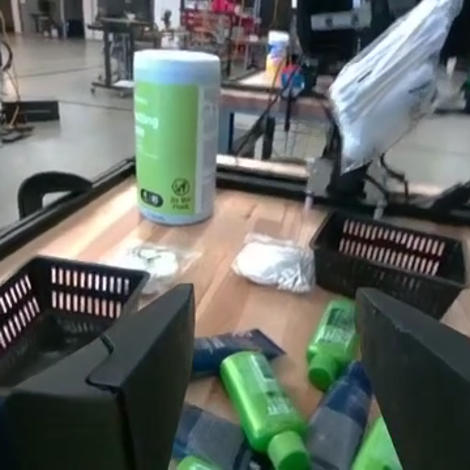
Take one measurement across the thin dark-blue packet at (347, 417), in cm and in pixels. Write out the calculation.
Physical span ≈ 3.5 cm
Edge pixels: (316, 411), (366, 422)
Span in the image = √((366 − 316)² + (422 − 411)²) = 51 px
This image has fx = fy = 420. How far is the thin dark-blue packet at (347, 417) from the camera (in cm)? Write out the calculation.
Distance = focal length × physical span ÷ span in the image = 420 × 3.5 ÷ 51 = 28.8 cm
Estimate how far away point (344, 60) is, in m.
0.36
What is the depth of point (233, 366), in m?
0.32
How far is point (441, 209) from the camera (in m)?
0.65
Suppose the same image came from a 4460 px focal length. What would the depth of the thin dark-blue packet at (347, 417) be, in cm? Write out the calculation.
Distance = focal length × physical span ÷ span in the image = 4460 × 3.5 ÷ 51 = 306.1 cm
